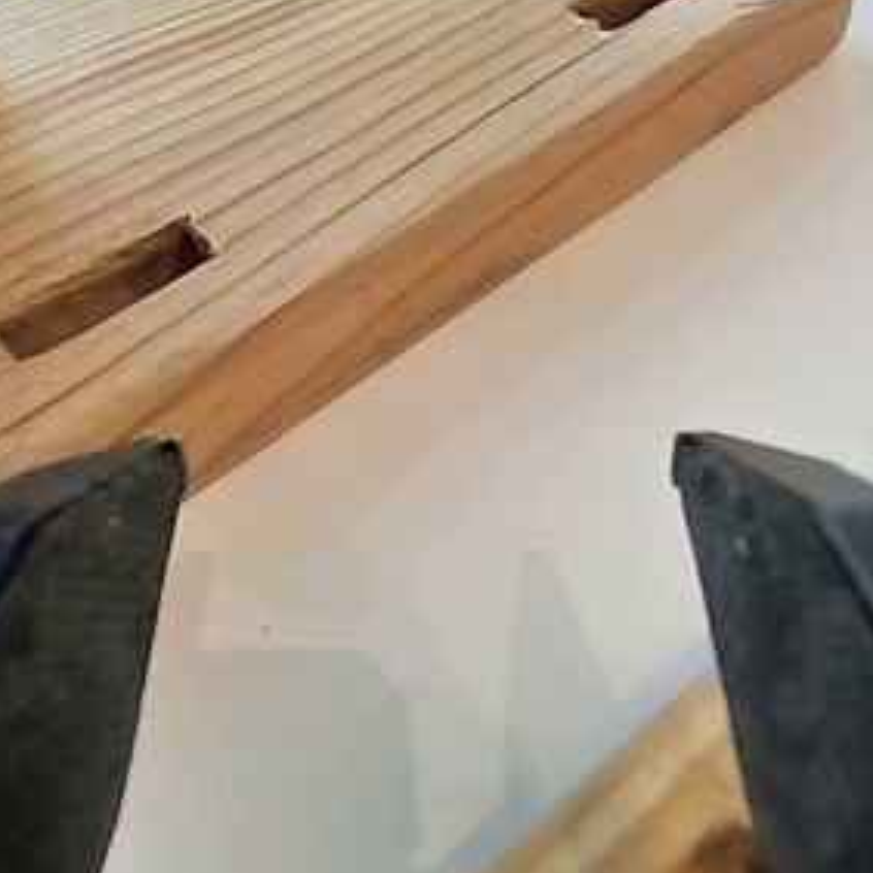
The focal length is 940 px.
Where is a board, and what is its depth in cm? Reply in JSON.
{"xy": [243, 143], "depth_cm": 16.4}
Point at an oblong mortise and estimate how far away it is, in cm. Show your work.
Position in the image: (165, 252)
Edge pixels: (4, 344), (198, 236)
Size in pixels = √((198 − 4)² + (344 − 236)²) = 222 px
Physical size ≈ 3.4 cm
Distance from the camera = focal length × physical size ÷ size in pixels = 940 × 3.4 ÷ 222 = 14.4 cm
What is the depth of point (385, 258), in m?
0.15
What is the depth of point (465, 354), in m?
0.17
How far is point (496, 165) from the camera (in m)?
0.16
